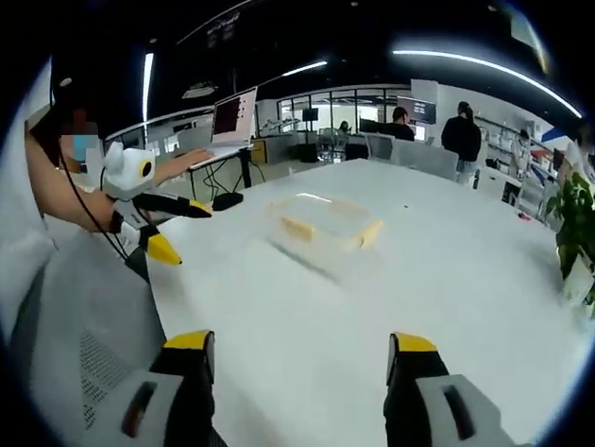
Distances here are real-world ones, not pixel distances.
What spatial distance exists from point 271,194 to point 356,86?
5915 millimetres

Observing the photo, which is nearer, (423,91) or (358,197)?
(358,197)

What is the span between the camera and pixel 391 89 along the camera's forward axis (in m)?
4.36

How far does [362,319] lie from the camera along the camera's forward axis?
211 mm

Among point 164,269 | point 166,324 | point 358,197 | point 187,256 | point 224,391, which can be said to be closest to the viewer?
point 224,391

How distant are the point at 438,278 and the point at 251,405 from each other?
1.022 feet

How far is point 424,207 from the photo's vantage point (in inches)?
19.59

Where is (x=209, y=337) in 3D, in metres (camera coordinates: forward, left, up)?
(0.086, 0.047, -0.060)

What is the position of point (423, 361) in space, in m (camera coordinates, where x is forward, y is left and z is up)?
(0.060, -0.058, -0.061)

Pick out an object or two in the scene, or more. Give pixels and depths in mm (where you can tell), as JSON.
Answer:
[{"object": "container", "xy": [325, 229]}, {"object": "laptop", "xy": [230, 124], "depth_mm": 739}]

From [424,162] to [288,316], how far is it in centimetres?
119.0

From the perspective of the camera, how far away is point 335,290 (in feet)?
0.85

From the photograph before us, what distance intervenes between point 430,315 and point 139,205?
45.7 centimetres

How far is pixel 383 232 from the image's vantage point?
0.38 metres

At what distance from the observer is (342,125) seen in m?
5.23

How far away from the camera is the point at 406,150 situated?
107.3 cm

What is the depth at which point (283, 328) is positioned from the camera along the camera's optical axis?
20.9 cm

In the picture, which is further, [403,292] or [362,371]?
[403,292]
